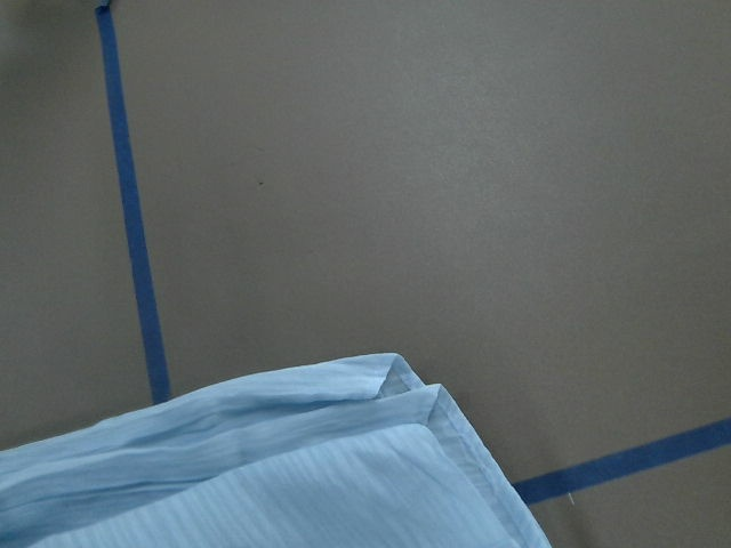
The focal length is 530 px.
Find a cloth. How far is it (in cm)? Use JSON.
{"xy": [340, 451], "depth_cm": 24.0}
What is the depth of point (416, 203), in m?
0.28
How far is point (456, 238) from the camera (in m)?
0.27
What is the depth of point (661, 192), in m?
0.26
